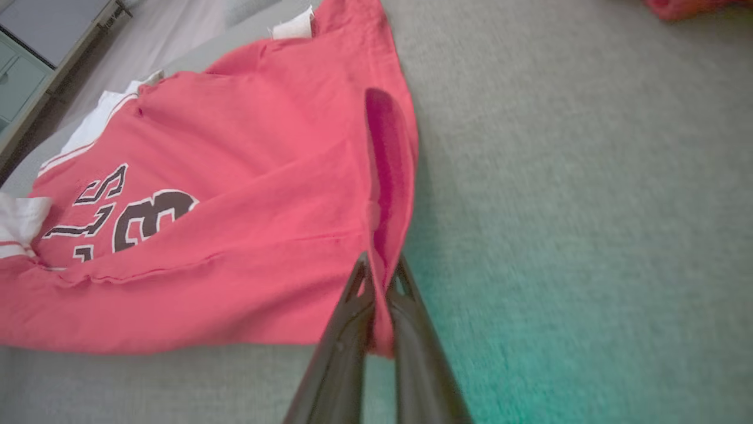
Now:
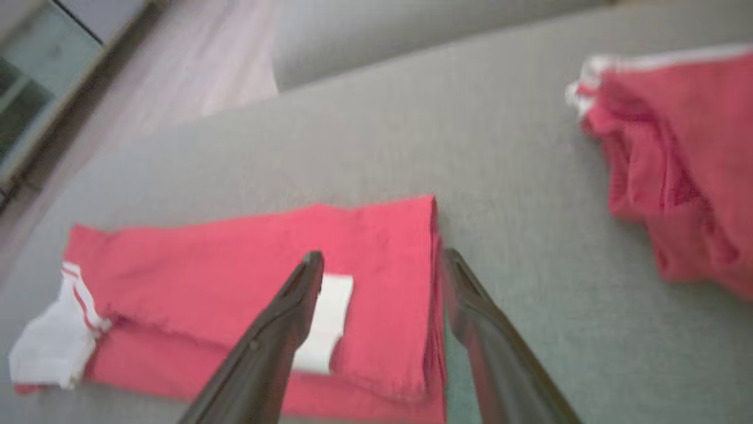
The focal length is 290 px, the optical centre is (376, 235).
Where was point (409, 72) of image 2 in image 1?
out of view
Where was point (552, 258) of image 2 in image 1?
[532, 41]
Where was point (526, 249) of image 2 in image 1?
[503, 42]
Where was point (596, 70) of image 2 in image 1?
out of view
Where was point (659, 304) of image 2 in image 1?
[657, 48]
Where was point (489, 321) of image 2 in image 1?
on the gripper
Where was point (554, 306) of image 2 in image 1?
[545, 78]
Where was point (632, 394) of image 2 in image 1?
[654, 130]
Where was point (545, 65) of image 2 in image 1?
out of view
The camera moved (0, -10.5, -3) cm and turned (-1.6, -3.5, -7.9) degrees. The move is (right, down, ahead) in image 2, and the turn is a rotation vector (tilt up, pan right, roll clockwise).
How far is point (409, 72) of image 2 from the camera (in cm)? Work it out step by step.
Same point in image 1: out of view, so can't triangulate
Depth by eye ≈ 29.6 cm
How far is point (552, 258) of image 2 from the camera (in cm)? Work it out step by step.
Same point in image 1: (532, 41)
Lens distortion: small
Without the rotation = (532, 41) rotated by (1.6, 3.5, 7.9) degrees = (587, 47)
Disparity in y = 47 − 258 = -211 px
Pixels from centre = 47 − 235 = -188 px
Depth = (focal length × move down − pixels from centre × move ahead) / disparity = (290 × (-10.5) − (-188) × (-3)) / (-211) = (-3045 − 564) / (-211) = -3609 / (-211) = 17.1 cm
